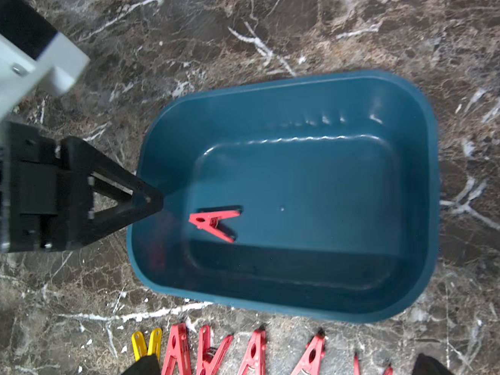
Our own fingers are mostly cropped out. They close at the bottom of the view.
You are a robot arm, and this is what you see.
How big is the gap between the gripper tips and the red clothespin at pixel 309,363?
5.4 inches in a straight line.

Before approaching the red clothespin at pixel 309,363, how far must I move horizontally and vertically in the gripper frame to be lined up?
You'd move 0.8 inches to the right and 4.3 inches down.

